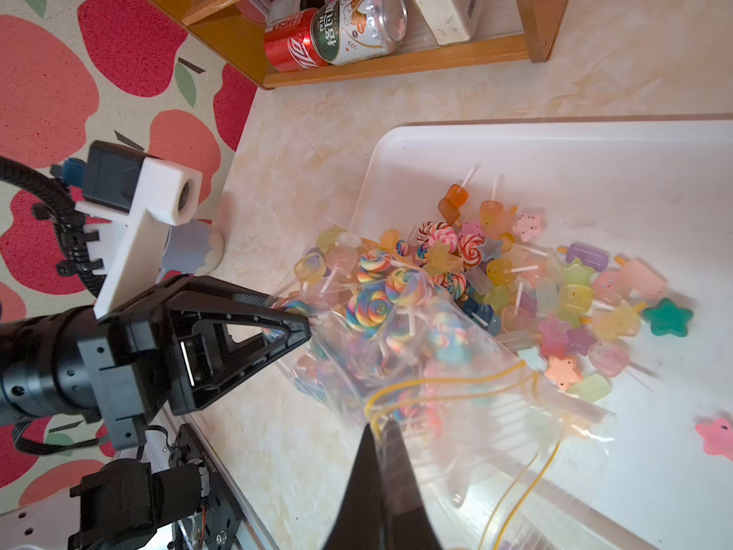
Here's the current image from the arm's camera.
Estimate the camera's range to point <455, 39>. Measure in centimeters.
31.6 centimeters
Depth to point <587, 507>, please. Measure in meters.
0.213 meters
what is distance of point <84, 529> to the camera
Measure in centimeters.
35.6 centimeters
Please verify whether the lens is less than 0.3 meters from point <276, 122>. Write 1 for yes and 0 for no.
0
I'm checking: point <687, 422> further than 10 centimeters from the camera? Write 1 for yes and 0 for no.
1
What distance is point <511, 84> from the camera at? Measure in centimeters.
29.9 centimeters
